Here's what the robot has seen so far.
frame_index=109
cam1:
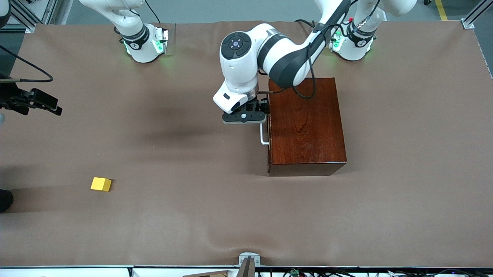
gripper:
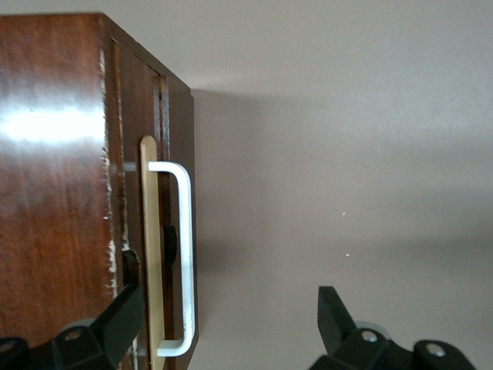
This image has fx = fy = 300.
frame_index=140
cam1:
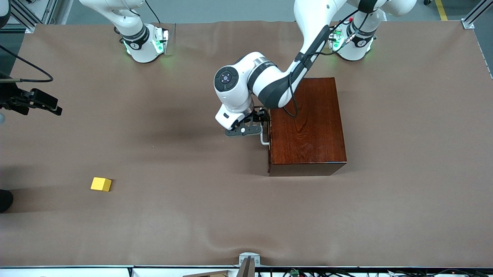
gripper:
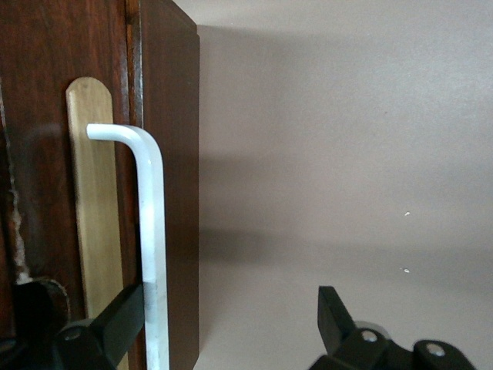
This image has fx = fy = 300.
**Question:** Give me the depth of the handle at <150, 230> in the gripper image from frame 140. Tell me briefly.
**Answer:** 14.3 cm, roughly.

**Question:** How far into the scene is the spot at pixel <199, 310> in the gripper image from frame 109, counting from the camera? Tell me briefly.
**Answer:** Depth: 41.7 cm.

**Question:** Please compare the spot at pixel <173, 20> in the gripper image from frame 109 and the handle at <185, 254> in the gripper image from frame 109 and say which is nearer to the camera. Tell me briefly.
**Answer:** That's the handle at <185, 254> in the gripper image from frame 109.

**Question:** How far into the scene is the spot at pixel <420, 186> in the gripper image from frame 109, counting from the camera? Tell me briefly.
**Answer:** About 37.8 cm.

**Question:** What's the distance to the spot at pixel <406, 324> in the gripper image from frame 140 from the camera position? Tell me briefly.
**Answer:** 28.8 cm.

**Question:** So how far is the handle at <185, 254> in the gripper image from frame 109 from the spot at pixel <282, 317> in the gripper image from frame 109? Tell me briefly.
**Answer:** Roughly 22.8 cm in a straight line.

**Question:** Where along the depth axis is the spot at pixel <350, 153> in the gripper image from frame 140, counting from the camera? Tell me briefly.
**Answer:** Close to 26.8 cm.

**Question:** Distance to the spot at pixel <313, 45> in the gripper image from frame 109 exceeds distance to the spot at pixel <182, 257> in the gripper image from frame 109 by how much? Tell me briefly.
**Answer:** Close to 12.2 cm.

